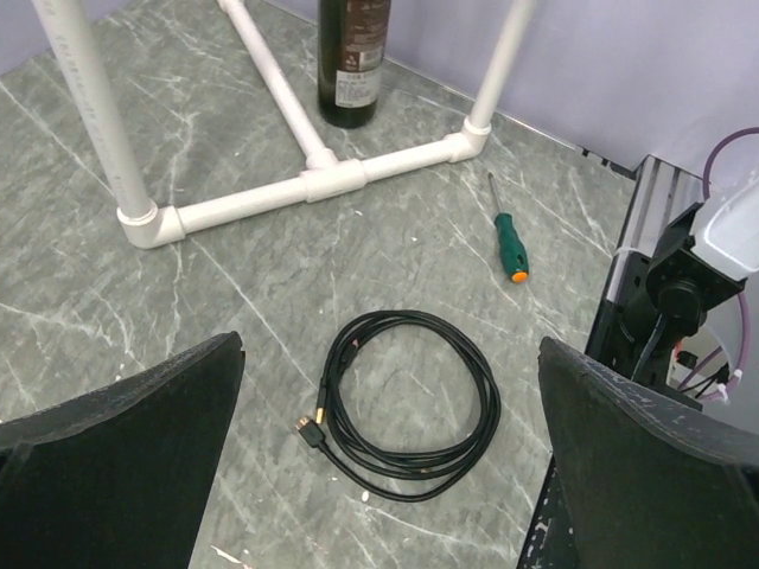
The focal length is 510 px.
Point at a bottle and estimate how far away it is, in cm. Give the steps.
Location: (354, 107)
Endpoints: (319, 63), (381, 64)
Size in the image = √((381 - 319)² + (64 - 63)²) = 62 px
True size ≈ 7.0 cm
Depth = focal length · true size / size in the image = 510 · 7.0 / 62 = 57.6 cm
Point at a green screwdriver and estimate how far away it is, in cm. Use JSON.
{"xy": [510, 245], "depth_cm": 54.8}
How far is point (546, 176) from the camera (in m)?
0.650
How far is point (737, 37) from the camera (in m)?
0.561
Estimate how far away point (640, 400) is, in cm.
9.7
